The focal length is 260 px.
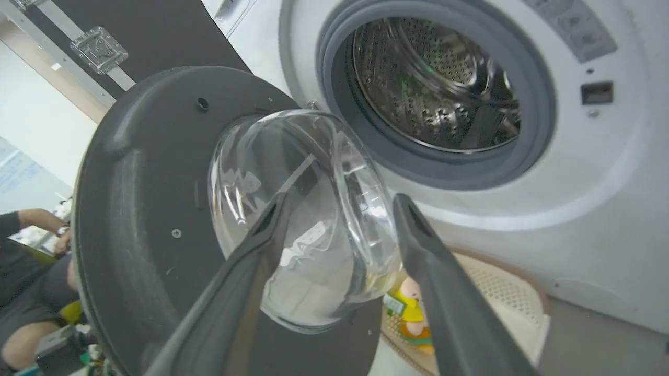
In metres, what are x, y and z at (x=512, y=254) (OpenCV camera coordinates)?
(0.303, 0.117, 0.424)

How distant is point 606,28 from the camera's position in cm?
16.6

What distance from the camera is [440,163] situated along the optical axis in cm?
46.0

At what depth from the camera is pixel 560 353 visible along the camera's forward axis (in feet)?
1.462

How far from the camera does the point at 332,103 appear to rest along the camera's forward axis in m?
0.457

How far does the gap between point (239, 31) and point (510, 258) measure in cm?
61.4

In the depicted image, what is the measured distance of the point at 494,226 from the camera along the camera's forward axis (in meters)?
0.408

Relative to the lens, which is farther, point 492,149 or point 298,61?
point 298,61

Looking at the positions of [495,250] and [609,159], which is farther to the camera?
[495,250]

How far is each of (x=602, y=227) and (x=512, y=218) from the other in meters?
0.103

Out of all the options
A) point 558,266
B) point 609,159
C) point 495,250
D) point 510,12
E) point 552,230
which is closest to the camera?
point 510,12

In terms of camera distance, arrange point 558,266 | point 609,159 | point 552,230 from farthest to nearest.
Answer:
point 558,266, point 552,230, point 609,159

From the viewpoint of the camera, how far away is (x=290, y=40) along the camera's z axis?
39.1 cm

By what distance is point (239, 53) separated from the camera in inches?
19.05

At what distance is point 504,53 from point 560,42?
0.042m

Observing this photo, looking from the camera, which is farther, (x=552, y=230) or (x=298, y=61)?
(x=298, y=61)

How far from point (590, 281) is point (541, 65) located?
1.137 ft

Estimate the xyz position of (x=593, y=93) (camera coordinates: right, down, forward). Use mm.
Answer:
(223, -79, 208)

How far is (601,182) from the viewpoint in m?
0.250

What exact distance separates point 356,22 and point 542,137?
0.244 m

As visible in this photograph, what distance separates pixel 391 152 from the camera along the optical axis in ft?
1.704

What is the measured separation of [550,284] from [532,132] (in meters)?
0.316

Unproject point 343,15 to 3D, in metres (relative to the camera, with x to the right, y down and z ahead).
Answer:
(0.013, -0.204, 0.304)
